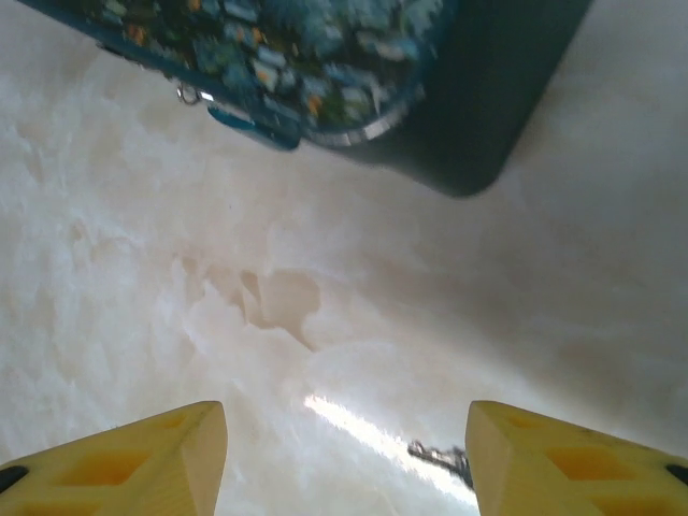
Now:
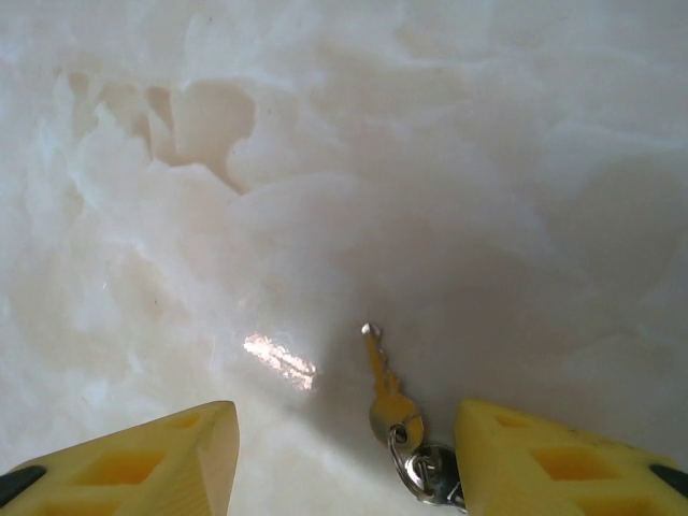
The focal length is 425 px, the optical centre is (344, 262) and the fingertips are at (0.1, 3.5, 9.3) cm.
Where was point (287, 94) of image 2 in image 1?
[342, 283]
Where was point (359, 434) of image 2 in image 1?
out of view
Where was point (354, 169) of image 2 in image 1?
[393, 338]
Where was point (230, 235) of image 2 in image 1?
[306, 380]
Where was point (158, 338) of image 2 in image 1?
[257, 455]
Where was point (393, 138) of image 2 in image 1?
[420, 318]
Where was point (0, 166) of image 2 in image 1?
[131, 319]
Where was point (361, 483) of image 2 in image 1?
out of view
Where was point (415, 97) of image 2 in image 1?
[432, 292]
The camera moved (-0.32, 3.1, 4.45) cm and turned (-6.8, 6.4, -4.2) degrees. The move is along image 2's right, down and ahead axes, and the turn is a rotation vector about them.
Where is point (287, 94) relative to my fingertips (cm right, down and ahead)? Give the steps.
In image 1: (342, 283)
Lens distortion: small
With the camera's turn undone = (342, 283) rotated by (6.8, -6.4, 4.2) degrees = (295, 230)
Parallax in y = 230 − 94 = 136 px
Pixels from centre = 230 − 262 = -32 px
Depth = (focal length × move down − pixels from centre × move ahead) / parallax = (425 × 3.1 − (-32) × 4.45) / 136 = (1317.5 − (-142.4)) / 136 = 1459.9 / 136 = 10.7 cm
Right of the camera = (x − centre x) × depth / focal length = (287 − 344) × 10.7 / 425 = -1.4 cm
Down from the camera = (y − centre y) × depth / focal length = (94 − 262) × 10.7 / 425 = -4.2 cm
Offset = (right, down, depth) − fingertips = (-1.4, -4.2, 10.7) − (0.1, 3.5, 9.3) = (-1.5, -7.7, 1.4) cm
Between the fingers? no
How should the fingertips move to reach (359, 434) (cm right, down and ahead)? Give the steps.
In image 1: out of view, so can't triangulate
Depth ≈ 10.3 cm
Right of the camera = (x − centre x) × depth / focal length = (359 − 344) × 10.3 / 425 = 0.4 cm
Down from the camera = (y − centre y) × depth / focal length = (434 − 262) × 10.3 / 425 = 4.2 cm
Offset = (right, down, depth) − fingertips = (0.4, 4.2, 10.3) − (0.1, 3.5, 9.3) = (0.3, 0.7, 1.0) cm
Between the fingers? maybe
